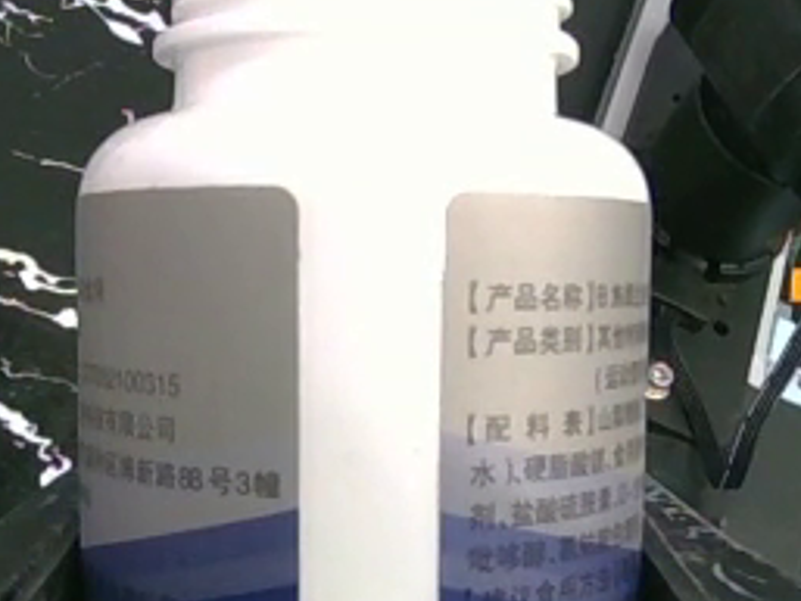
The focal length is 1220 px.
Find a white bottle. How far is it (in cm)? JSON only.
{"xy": [356, 493], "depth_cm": 9.1}
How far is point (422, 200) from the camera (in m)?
0.092
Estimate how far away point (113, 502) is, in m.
0.101
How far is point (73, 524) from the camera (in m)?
0.111
